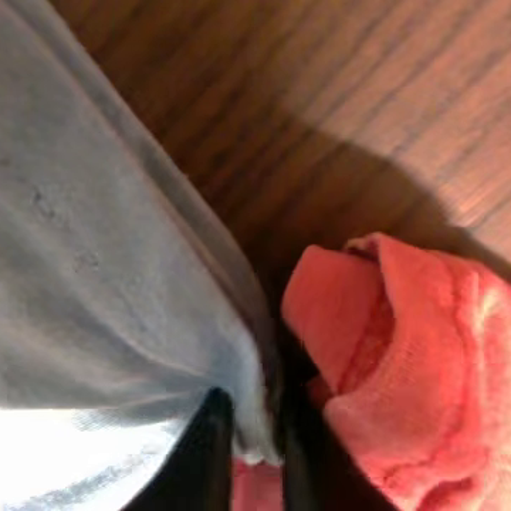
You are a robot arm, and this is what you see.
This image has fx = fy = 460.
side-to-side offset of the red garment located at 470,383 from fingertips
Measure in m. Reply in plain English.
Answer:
The TCP must translate sideways to align with the red garment located at 470,383, by 0.038 m to the right.
